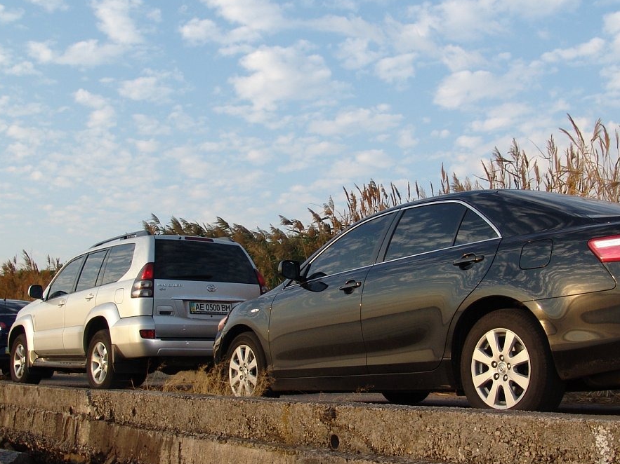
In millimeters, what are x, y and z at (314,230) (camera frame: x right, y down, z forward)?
(70, -25, 12748)

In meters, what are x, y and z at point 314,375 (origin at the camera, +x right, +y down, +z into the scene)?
(0.03, 1.08, 6.00)

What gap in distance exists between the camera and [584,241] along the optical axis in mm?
4168

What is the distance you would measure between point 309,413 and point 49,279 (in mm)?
17307

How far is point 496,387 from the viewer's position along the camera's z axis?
178 inches

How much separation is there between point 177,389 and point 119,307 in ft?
5.13

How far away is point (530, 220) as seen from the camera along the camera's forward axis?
15.5 ft

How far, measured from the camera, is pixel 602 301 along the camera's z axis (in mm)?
3963

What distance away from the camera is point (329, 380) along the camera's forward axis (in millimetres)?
5879

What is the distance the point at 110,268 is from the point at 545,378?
20.8ft

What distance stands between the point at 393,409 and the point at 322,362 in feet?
5.98

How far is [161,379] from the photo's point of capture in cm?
1107

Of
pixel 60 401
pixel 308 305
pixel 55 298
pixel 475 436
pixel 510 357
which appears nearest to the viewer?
pixel 475 436

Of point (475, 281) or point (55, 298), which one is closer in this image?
point (475, 281)

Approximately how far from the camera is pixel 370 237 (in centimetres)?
610

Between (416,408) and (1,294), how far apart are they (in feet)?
63.8

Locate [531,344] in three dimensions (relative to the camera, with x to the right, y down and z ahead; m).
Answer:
(1.20, 0.61, 4.28)

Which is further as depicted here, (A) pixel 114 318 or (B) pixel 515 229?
(A) pixel 114 318

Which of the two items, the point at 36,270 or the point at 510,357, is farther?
the point at 36,270

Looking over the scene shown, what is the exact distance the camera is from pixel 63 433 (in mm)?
7042

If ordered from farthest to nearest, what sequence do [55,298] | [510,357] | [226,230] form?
1. [226,230]
2. [55,298]
3. [510,357]

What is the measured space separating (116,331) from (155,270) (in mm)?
793

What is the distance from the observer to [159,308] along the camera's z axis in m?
8.56
